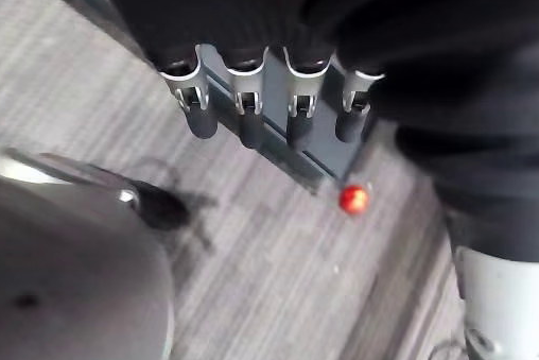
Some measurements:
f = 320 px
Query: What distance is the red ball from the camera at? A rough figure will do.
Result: In this image, the depth of the red ball is roughly 68 cm.
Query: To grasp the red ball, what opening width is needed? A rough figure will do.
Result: The real width of the red ball is roughly 6 cm.
